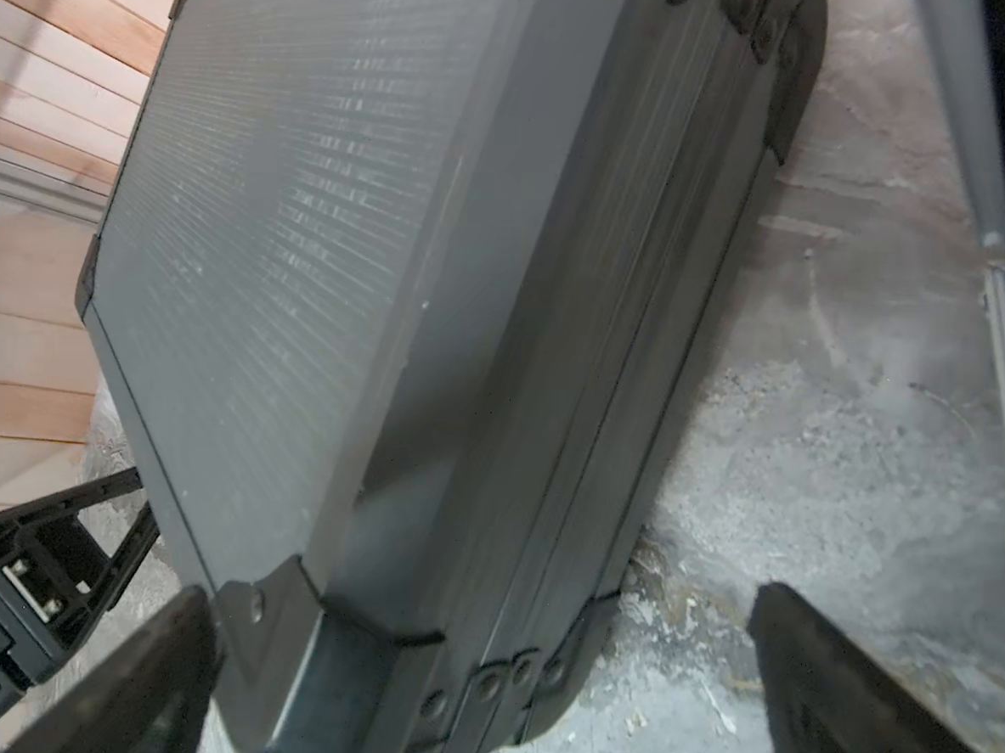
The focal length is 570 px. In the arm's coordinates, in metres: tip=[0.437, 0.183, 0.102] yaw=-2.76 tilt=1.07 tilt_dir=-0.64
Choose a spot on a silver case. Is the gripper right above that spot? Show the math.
Silver case: pixel (454, 319)
Going straight down, the gripper lands at: (718, 591)
Error right in the picture ~ 0.002 m
Error up in the picture ~ 0.045 m
Picture right, in the arm's axes = (cos(yaw), sin(yaw)) = (cos(-2.76), sin(-2.76)) = (-0.928, -0.372)
Picture up, in the arm's axes = (-sin(yaw), cos(yaw)) = (0.372, -0.928)
Move = error right * picture right + error up * picture up = 0.002 * (-0.928, -0.372) + 0.045 * (0.372, -0.928) = (0.015, -0.043) m
New position = tip + move = (0.437, 0.183) + (0.015, -0.043) = (0.452, 0.140) m
Distance to move = sqrt(0.015**2 + (-0.043)**2) = 0.046 m
Lined up (within 0.02 m)? 0.046 >= 0.02, so no
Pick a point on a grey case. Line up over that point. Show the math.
Grey case: pixel (324, 233)
Going straight down, the gripper lands at: (718, 591)
Error right in the picture ~ -0.040 m
Error up in the picture ~ 0.075 m
Picture right, in the arm's axes = (cos(yaw), sin(yaw)) = (cos(-2.76), sin(-2.76)) = (-0.928, -0.372)
Picture up, in the arm's axes = (-sin(yaw), cos(yaw)) = (0.372, -0.928)
Move = error right * picture right + error up * picture up = -0.040 * (-0.928, -0.372) + 0.075 * (0.372, -0.928) = (0.065, -0.055) m
New position = tip + move = (0.437, 0.183) + (0.065, -0.055) = (0.502, 0.128) m
Distance to move = sqrt(0.065**2 + (-0.055)**2) = 0.085 m
Lined up to begin with (within 0.02 m)? 0.085 >= 0.02, so no
